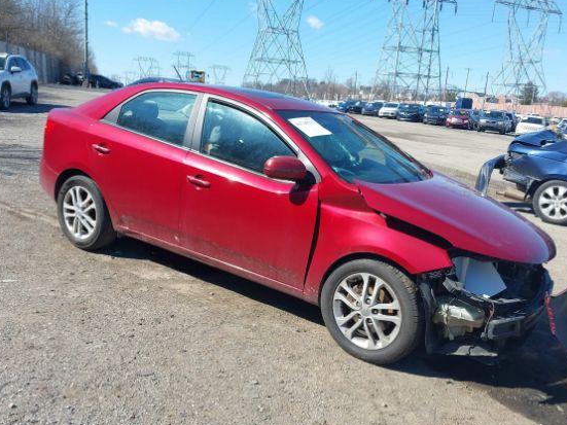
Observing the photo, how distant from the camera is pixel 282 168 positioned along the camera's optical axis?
365cm

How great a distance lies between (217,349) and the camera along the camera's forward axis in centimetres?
358

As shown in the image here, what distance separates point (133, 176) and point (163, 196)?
37 centimetres

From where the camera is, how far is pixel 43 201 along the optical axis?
6784 mm

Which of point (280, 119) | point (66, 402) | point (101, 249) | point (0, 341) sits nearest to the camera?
point (66, 402)

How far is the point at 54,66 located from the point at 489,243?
223 ft

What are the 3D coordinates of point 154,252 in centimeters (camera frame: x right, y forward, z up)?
(-123, 529, -38)

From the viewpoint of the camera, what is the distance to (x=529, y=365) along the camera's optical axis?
3.79 meters

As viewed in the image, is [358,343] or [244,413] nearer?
[244,413]

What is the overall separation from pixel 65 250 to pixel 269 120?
7.85ft

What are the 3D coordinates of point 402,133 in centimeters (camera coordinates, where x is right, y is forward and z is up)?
(601, 2748, 399)

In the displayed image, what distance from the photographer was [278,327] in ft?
13.0

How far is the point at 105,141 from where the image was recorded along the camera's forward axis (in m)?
4.76

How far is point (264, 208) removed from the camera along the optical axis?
387cm

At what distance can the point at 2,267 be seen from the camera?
4655mm

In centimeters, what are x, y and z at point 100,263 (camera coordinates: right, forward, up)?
(-161, 488, -45)

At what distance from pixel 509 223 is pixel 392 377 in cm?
136

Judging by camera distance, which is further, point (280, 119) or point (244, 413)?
point (280, 119)

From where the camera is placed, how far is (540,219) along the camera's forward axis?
8488 millimetres

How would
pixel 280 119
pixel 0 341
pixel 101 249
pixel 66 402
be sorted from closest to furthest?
pixel 66 402, pixel 0 341, pixel 280 119, pixel 101 249

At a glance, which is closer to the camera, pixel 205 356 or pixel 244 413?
pixel 244 413

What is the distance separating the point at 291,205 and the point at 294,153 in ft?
1.31

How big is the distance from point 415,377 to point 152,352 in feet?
5.50
